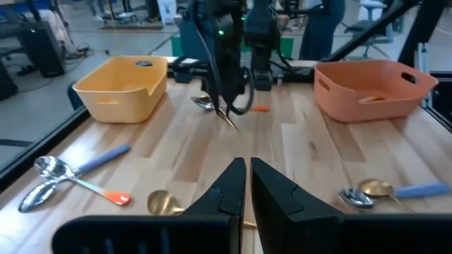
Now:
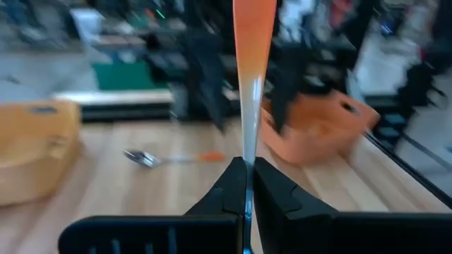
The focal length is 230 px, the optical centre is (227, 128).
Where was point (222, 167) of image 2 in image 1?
[275, 118]
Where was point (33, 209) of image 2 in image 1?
[137, 127]
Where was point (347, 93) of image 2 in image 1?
[413, 65]
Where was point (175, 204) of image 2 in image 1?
[233, 138]
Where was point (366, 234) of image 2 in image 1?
on the gripper
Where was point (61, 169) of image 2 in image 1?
[154, 105]
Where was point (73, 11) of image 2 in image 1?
out of view
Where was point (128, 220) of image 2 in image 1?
on the gripper
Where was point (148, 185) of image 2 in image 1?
[214, 123]
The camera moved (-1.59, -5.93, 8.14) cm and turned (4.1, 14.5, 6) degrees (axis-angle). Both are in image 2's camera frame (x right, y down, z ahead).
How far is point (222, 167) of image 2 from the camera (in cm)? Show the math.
Same point in image 1: (275, 118)
Lens distortion: small
Without the rotation = (275, 118) rotated by (-4.1, -14.5, -6) degrees = (216, 133)
Disparity in y = 133 - 167 = -34 px
Pixels from centre = 133 - 128 = 5 px
Depth = (focal length × move down - pixels from centre × move ahead) / disparity = (230 × (-5.93) - 5 × 8.14) / (-34) = (-1363.9 - 40.7) / (-34) = -1404.6 / (-34) = 41.3 cm
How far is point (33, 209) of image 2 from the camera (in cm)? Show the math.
Same point in image 1: (137, 127)
Lens distortion: small
Without the rotation = (137, 127) rotated by (-4.1, -14.5, -6) degrees = (62, 159)
Disparity in y = 159 - 209 = -50 px
Pixels from centre = 159 - 128 = 31 px
Depth = (focal length × move down - pixels from centre × move ahead) / disparity = (230 × (-5.93) - 31 × 8.14) / (-50) = (-1363.9 - 252.34) / (-50) = -1616.24 / (-50) = 32.3 cm
